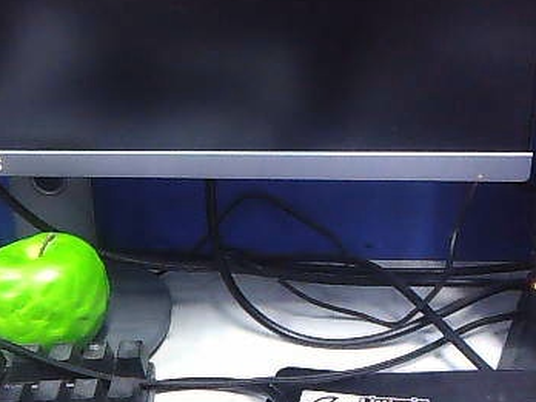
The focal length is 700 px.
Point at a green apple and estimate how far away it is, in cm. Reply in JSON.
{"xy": [42, 287], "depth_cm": 40.9}
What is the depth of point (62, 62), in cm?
39.8
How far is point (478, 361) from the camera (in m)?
0.425
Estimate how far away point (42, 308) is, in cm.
40.7
